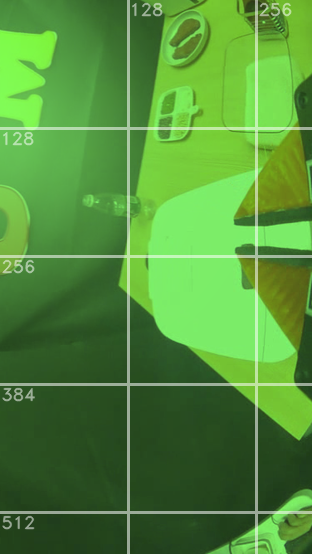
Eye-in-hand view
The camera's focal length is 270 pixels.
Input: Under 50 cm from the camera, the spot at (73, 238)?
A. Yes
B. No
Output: B
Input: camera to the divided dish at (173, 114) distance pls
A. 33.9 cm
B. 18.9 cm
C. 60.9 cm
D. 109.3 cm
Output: C
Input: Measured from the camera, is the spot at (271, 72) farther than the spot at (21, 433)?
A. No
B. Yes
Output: A
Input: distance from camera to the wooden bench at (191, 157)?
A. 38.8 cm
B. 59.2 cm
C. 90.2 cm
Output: B
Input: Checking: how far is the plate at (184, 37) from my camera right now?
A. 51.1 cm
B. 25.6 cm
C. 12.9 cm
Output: A
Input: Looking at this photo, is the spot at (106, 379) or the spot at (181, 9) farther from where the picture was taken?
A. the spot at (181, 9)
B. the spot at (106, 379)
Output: B
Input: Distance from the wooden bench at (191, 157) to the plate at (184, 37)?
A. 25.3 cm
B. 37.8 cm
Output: B
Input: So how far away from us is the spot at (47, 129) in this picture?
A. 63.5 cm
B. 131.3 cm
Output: A
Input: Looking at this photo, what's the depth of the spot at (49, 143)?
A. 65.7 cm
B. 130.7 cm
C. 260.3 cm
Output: A
